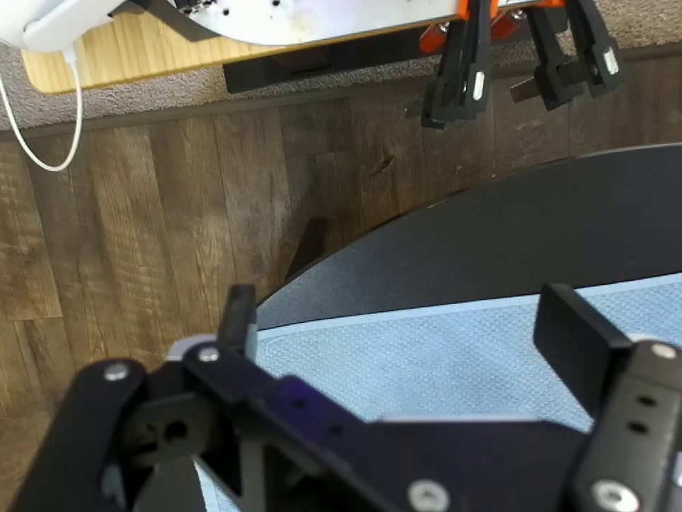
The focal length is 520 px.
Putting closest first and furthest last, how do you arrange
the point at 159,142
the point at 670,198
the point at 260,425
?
the point at 260,425 < the point at 670,198 < the point at 159,142

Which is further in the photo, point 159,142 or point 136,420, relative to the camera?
point 159,142

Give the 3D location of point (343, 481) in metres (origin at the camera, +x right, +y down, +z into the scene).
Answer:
(0.000, 0.032, 0.074)

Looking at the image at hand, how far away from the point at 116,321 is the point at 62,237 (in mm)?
270

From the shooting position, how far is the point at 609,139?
4.202 feet

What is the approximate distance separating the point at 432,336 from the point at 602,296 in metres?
0.14

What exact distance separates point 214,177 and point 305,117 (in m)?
0.28

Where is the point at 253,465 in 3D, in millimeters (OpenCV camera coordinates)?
(-17, 39, 97)

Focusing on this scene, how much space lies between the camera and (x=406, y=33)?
110.3cm

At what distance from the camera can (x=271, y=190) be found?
4.326ft

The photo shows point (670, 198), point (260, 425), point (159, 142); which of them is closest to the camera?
point (260, 425)

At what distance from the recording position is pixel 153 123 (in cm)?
128.8

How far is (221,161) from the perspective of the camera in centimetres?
130.6

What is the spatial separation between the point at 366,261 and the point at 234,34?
8.55 inches

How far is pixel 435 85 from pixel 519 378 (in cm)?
27.7

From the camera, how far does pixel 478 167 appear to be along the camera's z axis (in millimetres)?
1294

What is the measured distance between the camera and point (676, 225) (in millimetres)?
432

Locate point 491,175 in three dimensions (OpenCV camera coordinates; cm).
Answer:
(36.3, -19.6, 129.4)

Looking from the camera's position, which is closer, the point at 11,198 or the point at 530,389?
the point at 530,389

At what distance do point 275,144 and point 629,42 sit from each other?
84.1 centimetres

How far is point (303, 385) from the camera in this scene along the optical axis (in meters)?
0.10

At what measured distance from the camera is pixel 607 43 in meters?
0.40

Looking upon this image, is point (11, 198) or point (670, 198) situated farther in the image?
point (11, 198)
